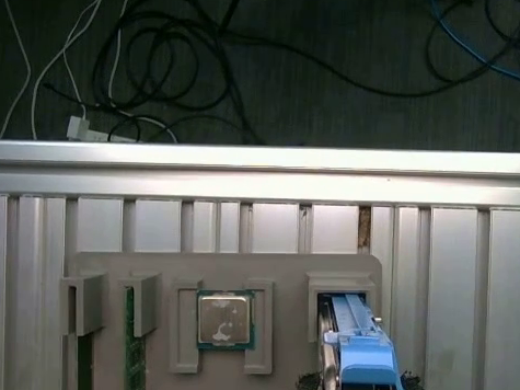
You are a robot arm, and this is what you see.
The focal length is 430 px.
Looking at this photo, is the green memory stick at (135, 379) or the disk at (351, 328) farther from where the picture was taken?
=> the green memory stick
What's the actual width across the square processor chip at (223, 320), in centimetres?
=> roughly 3.5 centimetres
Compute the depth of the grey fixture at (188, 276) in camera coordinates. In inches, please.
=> roughly 11.0 inches
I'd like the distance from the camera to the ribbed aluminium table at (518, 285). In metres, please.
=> roughly 0.290 metres
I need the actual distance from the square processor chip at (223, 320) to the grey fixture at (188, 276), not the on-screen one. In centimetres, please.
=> roughly 3.7 centimetres
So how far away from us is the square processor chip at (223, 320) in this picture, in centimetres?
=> roughly 27.0 centimetres
